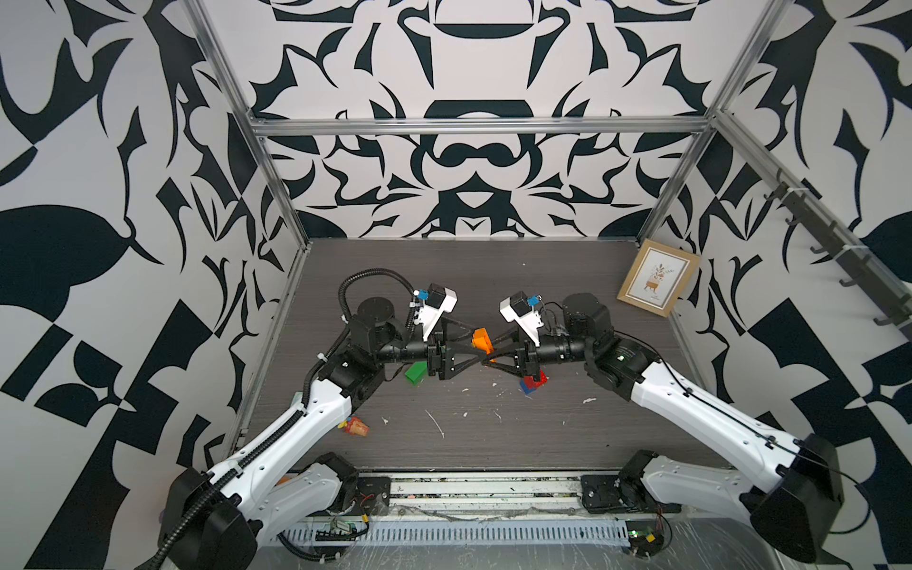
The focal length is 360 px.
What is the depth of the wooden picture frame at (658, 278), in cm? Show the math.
Edge pixels: (646, 308), (670, 247)
Actual span ≈ 18.7 cm
Span in pixels = √((670 - 646)² + (308 - 247)²) = 66 px
Distance from the camera = focal length × actual span / span in pixels = 360 × 18.7 / 66 = 102.0 cm
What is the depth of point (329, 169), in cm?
107.1
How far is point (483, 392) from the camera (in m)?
0.904
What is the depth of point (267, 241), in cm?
106.8
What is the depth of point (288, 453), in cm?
45.1
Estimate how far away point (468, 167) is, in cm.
105.9
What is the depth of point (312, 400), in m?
0.508
